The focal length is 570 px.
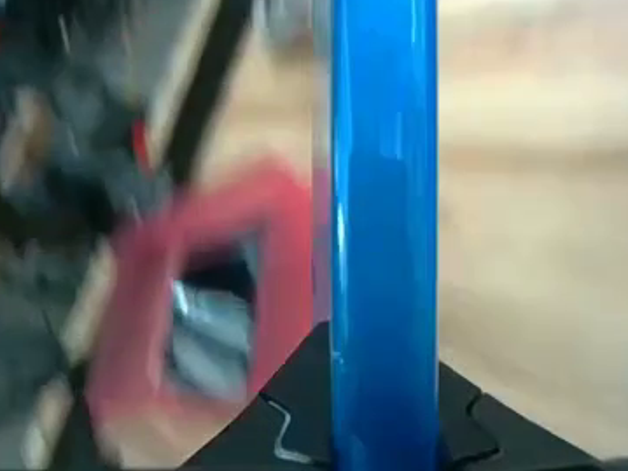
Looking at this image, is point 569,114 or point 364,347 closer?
point 364,347

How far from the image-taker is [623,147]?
0.981 ft

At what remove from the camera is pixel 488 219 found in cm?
34.5

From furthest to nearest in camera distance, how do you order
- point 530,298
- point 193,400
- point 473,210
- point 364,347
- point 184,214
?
1. point 184,214
2. point 193,400
3. point 473,210
4. point 530,298
5. point 364,347

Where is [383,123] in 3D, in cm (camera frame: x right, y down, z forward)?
(0.8, -1.3, 6.4)

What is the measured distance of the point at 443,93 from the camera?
0.41 meters

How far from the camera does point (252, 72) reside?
0.62 m

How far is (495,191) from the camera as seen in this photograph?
0.35 m

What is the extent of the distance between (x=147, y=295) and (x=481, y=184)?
37.9 cm

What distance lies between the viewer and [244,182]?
1.706 ft

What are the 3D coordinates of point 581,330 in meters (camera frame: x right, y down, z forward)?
(0.134, 0.047, 0.284)

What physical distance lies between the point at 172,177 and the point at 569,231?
460 mm

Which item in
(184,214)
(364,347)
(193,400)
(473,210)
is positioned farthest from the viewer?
(184,214)

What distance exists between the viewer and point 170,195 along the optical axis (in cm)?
64.3

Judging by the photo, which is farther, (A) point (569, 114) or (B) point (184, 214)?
(B) point (184, 214)

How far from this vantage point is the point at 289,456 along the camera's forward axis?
0.06 metres

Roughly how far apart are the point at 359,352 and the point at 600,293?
26.1 cm

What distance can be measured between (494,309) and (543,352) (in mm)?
39

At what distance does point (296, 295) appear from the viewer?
0.43 meters

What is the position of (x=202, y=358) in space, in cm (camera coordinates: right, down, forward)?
(-10.0, 10.9, 50.2)

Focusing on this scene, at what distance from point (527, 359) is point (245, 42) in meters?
0.50

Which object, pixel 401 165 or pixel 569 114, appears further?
pixel 569 114
